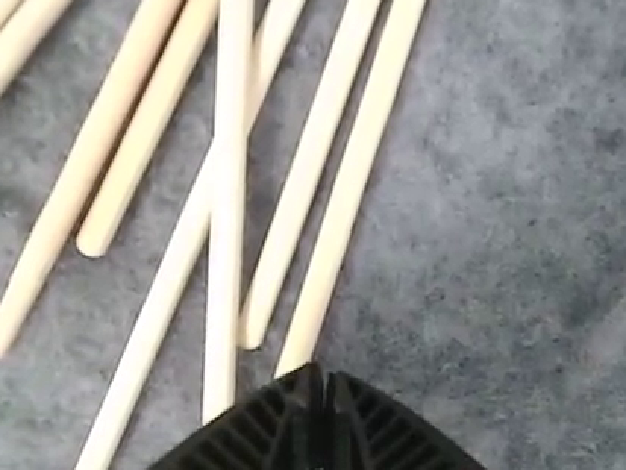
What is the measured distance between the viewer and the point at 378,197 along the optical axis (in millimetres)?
134

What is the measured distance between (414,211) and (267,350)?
4.0 centimetres

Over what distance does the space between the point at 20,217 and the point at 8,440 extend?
0.143ft

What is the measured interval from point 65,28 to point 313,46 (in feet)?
0.148

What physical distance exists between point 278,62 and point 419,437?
0.241ft

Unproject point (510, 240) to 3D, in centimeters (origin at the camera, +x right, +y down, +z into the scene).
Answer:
(3.9, 0.1, 13.4)

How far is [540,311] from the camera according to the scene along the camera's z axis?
134 mm

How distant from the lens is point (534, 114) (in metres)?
0.132

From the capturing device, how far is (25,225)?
0.135 meters

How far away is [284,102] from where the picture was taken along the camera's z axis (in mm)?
133

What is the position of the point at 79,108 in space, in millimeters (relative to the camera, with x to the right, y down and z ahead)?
(-43, -23, 134)

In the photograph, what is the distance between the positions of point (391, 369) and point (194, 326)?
4.0 centimetres

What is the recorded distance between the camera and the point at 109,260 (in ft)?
0.445

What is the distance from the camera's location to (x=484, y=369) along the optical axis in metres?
0.135

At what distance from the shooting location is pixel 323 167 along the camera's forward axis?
134 millimetres

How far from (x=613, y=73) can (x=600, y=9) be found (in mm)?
12

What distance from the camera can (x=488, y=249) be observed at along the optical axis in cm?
13.4

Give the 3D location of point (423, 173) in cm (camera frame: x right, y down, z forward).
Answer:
(2.2, -1.2, 13.3)
